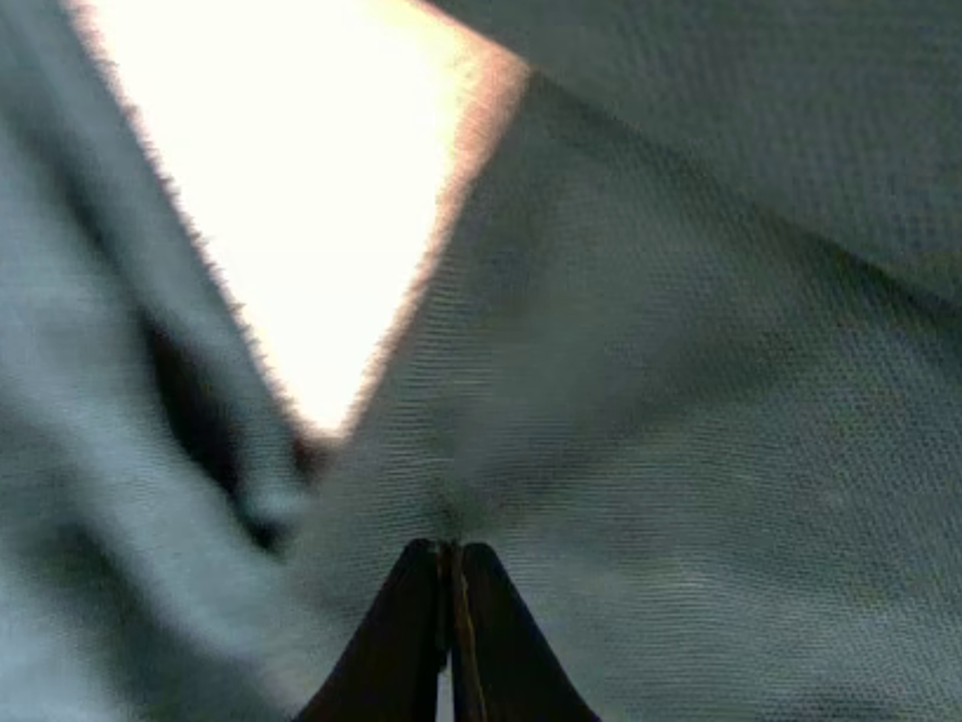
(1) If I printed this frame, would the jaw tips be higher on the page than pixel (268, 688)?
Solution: yes
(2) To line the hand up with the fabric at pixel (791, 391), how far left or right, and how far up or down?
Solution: 4.1cm right / 2.3cm up
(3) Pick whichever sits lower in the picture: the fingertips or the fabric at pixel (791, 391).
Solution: the fingertips
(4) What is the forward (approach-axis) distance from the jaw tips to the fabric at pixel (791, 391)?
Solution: 0.6cm
